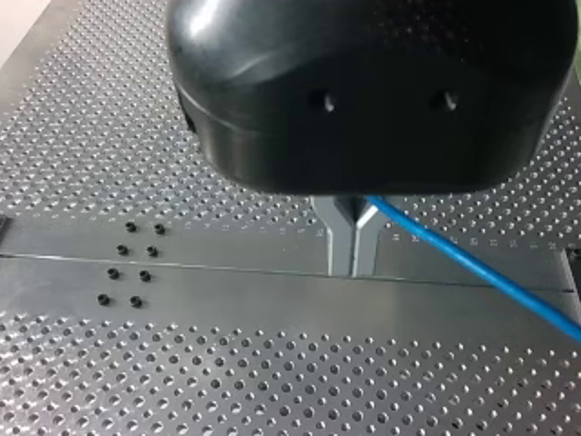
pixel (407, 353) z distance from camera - 48.3 cm
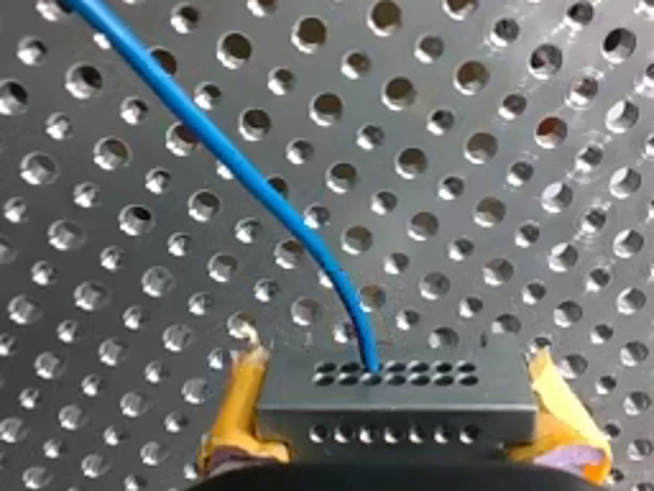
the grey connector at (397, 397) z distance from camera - 11.3 cm
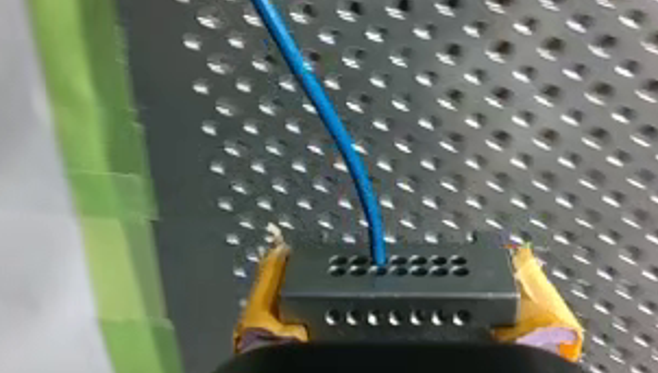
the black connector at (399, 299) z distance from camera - 11.1 cm
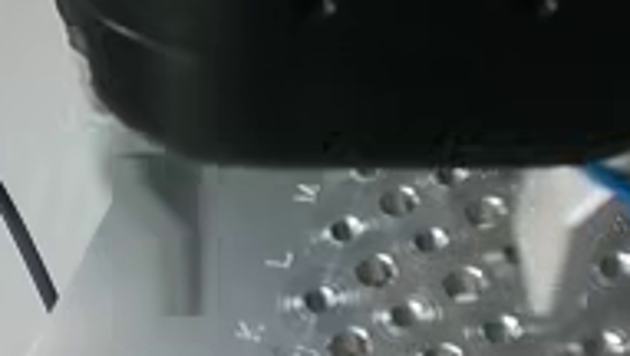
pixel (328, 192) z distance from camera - 24.0 cm
